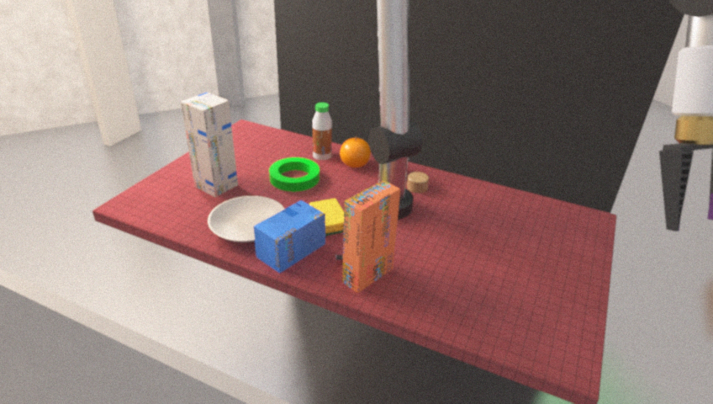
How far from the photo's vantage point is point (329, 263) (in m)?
0.955

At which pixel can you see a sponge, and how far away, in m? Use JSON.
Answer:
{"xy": [331, 215], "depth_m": 1.039}

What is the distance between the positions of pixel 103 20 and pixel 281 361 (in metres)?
1.931

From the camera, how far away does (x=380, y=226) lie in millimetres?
856

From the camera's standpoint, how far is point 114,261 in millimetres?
1997

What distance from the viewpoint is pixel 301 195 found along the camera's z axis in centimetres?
114.3

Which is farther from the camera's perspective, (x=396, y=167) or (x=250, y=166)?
(x=250, y=166)

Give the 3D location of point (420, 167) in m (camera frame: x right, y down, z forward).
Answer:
(0.158, -0.083, 1.264)

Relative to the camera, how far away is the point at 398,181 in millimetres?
1045

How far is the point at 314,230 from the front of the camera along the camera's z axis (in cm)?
95.5

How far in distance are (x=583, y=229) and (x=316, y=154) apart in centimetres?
63.1

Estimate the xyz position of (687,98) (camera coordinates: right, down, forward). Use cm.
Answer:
(33.7, -10.6, 52.5)

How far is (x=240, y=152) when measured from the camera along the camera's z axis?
4.258 ft

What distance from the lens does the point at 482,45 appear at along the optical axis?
1.279 meters

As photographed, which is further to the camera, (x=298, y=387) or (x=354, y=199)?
(x=298, y=387)

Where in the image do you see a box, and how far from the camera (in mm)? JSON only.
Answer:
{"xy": [210, 143], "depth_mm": 1059}

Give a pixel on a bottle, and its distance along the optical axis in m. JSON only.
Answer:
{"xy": [322, 132], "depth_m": 1.238}

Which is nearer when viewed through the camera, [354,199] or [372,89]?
[354,199]

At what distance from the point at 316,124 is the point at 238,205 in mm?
291

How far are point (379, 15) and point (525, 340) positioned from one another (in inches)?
23.59
